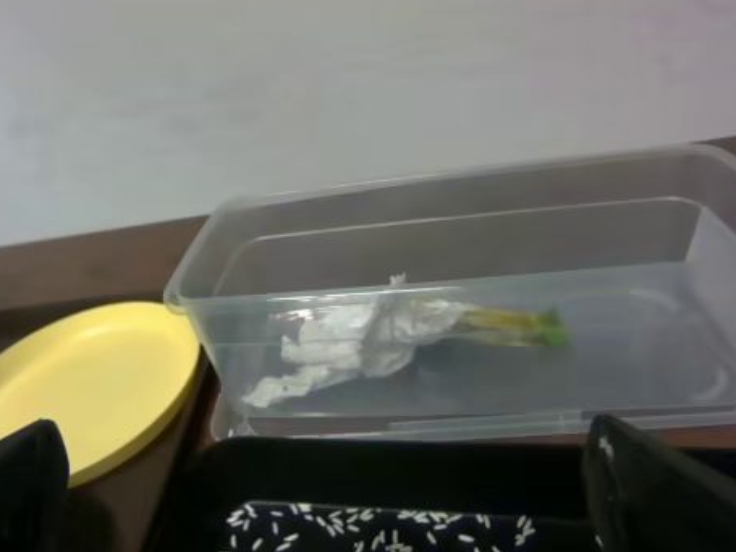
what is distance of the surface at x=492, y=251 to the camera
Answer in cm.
About 37.8 centimetres.
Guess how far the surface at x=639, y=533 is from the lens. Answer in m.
About 0.082 metres.
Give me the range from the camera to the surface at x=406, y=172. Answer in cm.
About 59.7 centimetres.
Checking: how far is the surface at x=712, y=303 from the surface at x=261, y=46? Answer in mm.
About 454 millimetres.
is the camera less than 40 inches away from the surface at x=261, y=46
Yes.
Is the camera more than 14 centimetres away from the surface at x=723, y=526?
No.
